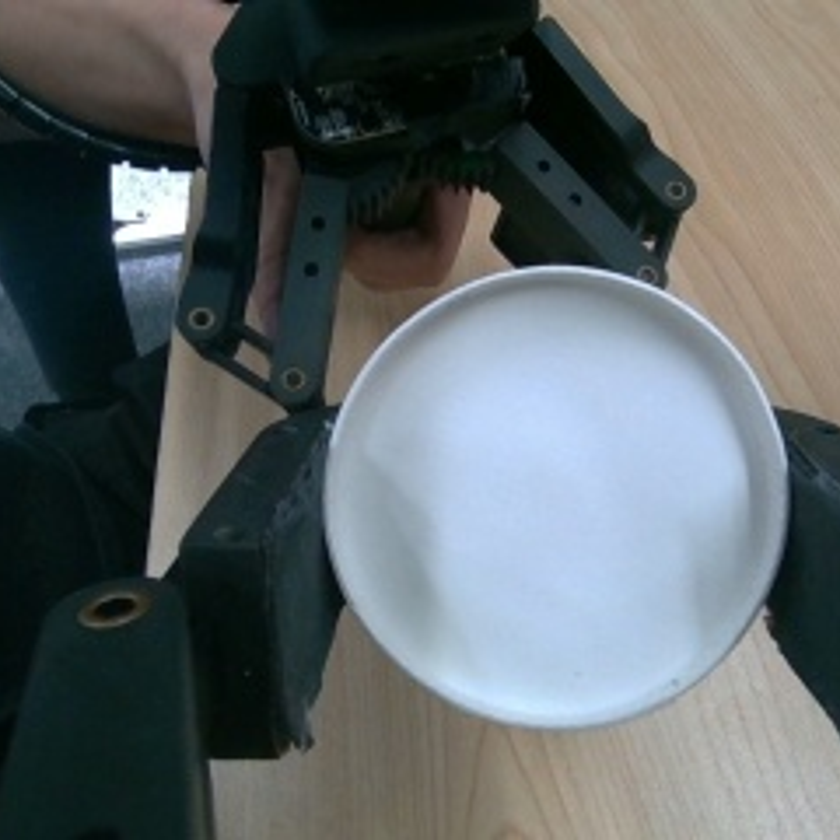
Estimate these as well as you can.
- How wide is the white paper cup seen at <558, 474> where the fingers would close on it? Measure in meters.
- 0.05 metres
